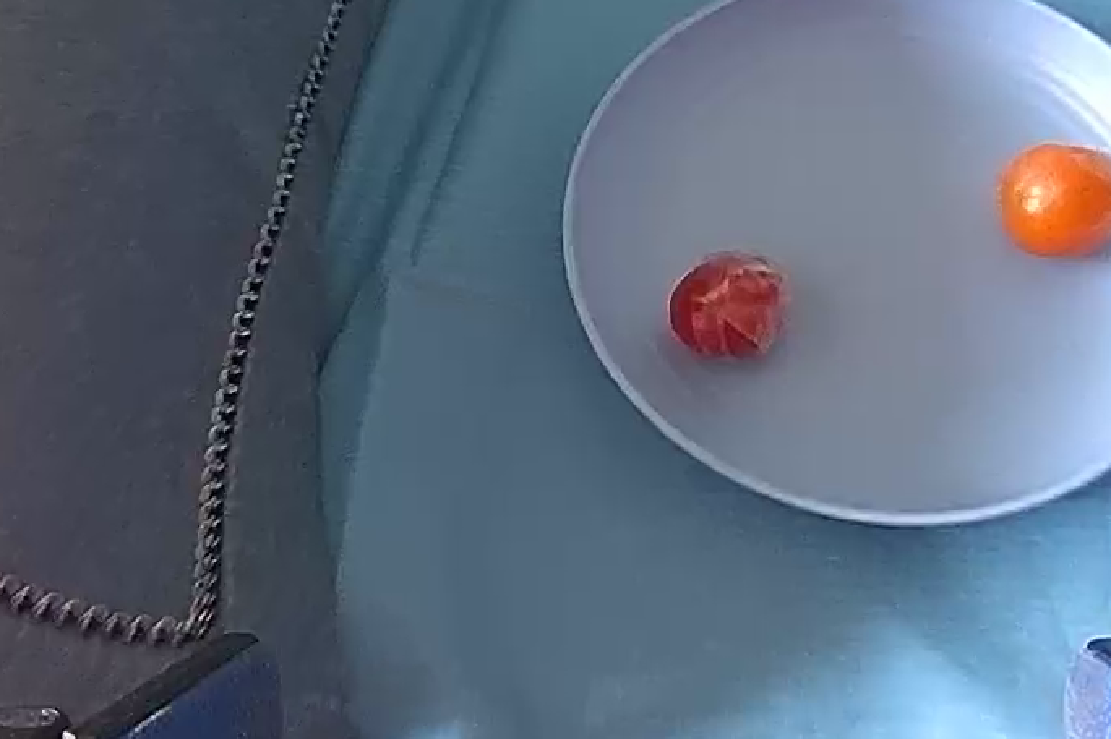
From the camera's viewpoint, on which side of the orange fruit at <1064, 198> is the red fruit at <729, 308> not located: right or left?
right
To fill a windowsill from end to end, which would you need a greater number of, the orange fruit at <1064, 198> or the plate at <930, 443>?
the orange fruit
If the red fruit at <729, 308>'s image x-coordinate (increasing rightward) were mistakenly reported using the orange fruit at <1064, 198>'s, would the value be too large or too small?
too large
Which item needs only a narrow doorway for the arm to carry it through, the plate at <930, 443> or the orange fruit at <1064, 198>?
the orange fruit
